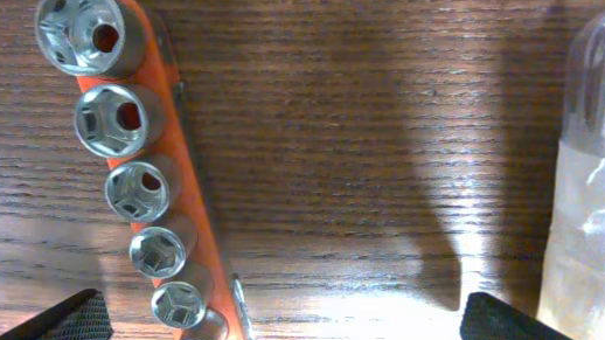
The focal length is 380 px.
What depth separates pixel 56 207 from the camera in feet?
0.305

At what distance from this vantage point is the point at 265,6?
0.084m

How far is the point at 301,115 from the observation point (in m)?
0.090

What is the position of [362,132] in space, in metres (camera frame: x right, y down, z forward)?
(0.014, -0.009, 0.092)

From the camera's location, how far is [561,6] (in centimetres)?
8.7

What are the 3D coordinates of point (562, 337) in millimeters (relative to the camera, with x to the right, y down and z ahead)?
(47, 30, 70)

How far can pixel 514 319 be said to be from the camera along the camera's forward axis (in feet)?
0.255

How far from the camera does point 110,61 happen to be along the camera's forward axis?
0.217ft

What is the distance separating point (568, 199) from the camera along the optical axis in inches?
3.18

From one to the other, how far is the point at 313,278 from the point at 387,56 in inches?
2.30

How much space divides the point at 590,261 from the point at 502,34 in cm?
5.1

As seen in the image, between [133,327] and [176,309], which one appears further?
[133,327]

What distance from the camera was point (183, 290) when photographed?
81 mm

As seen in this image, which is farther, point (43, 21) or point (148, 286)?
point (148, 286)

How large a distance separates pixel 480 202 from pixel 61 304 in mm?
101

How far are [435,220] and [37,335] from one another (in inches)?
3.54

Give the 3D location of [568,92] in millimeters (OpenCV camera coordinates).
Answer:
(57, -17, 85)

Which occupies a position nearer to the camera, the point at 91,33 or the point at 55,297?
the point at 91,33

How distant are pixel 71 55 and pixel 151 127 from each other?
0.062 ft

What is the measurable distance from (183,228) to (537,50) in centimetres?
8.9

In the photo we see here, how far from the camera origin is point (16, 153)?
0.294 ft
